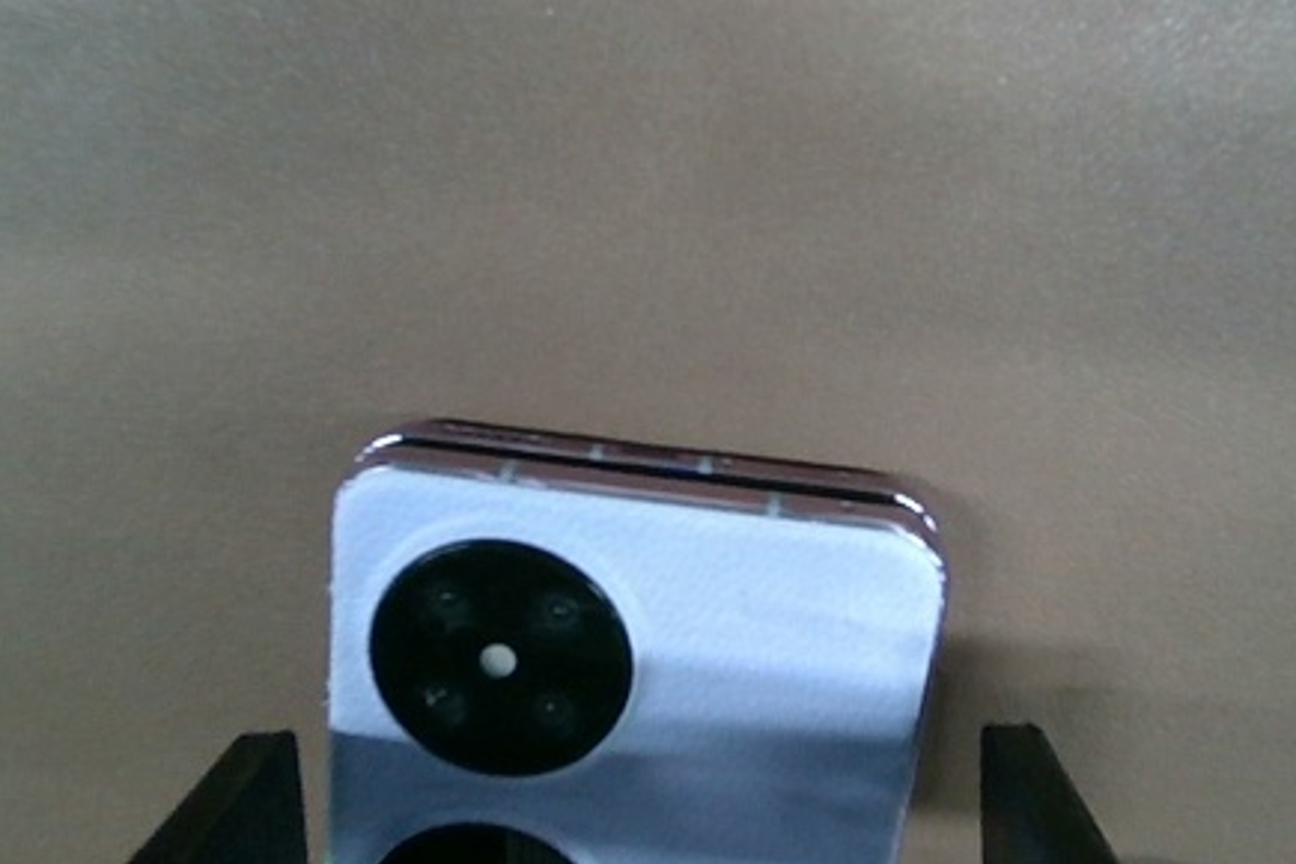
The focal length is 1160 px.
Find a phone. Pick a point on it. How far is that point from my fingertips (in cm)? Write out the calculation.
Where the fingertips would meet: at (643, 749), depth ≈ 16.4 cm
Phone: at (630, 668), depth ≈ 13.4 cm
Ahead = object depth - fingertip depth = 13.4 - 16.4 = -3.0 cm
Right of the fingertips ≈ 0.0 cm
Down from the fingertips ≈ -2.0 cm
Straight-line distance = √(ahead² + right² + down²) = √((-3.0)² + 0.0² + (-2.0)²) = 3.6 cm
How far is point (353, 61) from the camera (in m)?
0.135
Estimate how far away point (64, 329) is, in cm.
14.5
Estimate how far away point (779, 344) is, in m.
0.141
